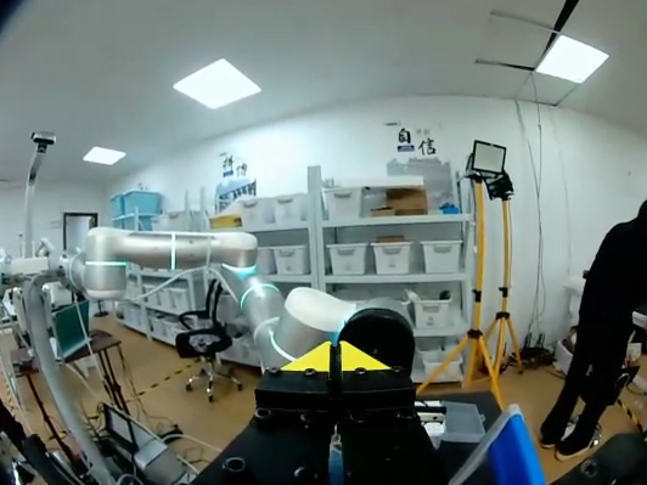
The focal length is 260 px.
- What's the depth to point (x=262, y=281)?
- 23.4 in
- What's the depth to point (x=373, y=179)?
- 72.8 in
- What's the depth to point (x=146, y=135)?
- 99.4 in
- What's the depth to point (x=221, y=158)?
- 113.0 in
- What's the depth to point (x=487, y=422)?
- 17.1 in
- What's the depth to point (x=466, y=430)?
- 16.2 in
